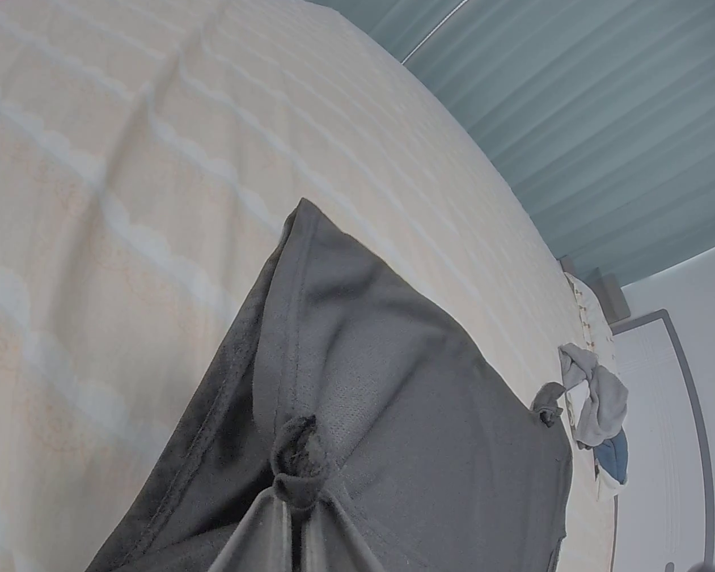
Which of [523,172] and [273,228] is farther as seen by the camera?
[523,172]

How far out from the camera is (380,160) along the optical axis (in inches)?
14.09

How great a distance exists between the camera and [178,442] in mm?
95

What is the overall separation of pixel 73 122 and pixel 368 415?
0.27 metres

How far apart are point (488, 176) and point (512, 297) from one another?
0.55 metres

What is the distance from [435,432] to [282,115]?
0.31 metres

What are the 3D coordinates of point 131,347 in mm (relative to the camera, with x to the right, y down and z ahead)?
(-97, 24, 102)

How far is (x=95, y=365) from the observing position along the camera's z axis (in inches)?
3.45

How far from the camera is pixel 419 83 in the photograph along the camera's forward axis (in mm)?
983

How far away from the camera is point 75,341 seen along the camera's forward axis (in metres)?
0.09

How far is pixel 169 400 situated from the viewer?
0.10 meters

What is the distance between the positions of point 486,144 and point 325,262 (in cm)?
148.1

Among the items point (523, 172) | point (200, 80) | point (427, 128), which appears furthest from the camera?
point (523, 172)

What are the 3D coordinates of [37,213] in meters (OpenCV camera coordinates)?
(-0.150, -0.045, 0.091)

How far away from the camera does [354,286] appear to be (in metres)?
0.21

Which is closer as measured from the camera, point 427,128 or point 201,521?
point 201,521

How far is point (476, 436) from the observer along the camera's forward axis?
25.0cm

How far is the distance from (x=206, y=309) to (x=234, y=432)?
6.3 centimetres

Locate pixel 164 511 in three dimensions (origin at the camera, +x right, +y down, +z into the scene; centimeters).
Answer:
(-7.3, 8.8, 7.7)

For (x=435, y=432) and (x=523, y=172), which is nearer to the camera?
(x=435, y=432)

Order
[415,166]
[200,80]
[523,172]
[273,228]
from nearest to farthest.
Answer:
[273,228], [200,80], [415,166], [523,172]

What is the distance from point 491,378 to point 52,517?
0.36 m

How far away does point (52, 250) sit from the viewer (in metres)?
0.09
